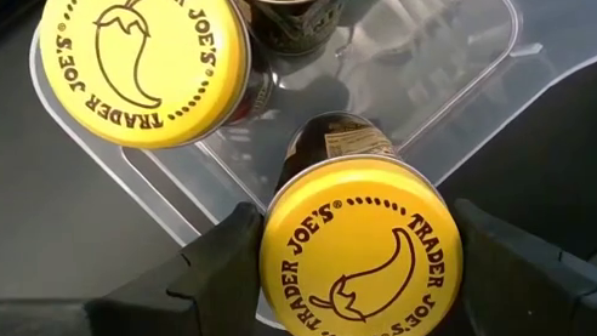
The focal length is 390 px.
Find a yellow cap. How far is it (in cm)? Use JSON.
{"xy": [146, 57], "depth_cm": 8.2}
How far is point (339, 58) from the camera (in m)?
0.204
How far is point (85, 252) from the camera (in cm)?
21.0
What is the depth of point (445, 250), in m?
0.086
